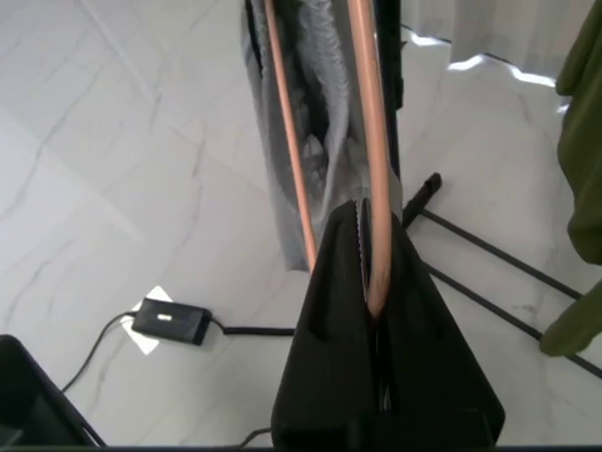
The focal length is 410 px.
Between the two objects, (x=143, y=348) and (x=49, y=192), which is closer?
(x=143, y=348)

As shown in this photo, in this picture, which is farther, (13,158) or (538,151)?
(13,158)

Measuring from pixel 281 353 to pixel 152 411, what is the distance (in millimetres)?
360

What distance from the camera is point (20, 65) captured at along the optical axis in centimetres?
213.4

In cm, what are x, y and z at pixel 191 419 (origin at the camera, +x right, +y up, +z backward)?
(-27.1, -48.3, -102.6)

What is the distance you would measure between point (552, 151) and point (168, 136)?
1.350 m

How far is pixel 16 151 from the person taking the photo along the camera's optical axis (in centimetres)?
174.7

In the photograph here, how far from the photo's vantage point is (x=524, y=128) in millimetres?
1242

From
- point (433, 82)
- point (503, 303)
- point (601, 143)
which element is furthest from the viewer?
point (433, 82)

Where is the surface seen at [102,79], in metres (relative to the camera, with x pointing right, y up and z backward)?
(-0.910, 0.675, -1.909)

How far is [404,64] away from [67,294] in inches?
55.80

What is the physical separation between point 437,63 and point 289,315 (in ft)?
3.539

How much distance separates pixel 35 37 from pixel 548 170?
2.595 m

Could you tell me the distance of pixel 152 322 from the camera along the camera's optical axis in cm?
115.2

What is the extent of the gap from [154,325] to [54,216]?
667mm

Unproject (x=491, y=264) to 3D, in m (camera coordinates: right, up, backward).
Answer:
(0.508, -0.101, -1.046)

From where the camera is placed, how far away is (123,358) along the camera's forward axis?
1151 mm

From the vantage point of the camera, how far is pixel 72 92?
74.88 inches

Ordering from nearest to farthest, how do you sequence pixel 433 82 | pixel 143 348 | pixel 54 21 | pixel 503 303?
pixel 503 303
pixel 143 348
pixel 433 82
pixel 54 21

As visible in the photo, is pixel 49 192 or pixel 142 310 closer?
pixel 142 310

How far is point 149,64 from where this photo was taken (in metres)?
1.892

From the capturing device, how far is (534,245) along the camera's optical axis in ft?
3.408

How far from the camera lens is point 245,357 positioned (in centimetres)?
107.9
